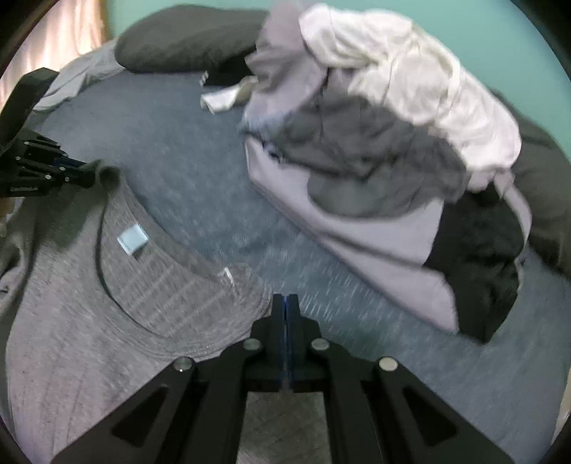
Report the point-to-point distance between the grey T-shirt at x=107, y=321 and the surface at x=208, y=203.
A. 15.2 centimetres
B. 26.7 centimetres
A.

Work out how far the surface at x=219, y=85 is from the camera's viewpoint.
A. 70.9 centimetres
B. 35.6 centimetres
B.

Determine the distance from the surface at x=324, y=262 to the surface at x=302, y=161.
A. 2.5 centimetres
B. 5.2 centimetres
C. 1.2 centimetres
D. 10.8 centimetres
D.

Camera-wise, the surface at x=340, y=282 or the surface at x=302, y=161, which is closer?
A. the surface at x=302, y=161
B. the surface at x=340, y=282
B.

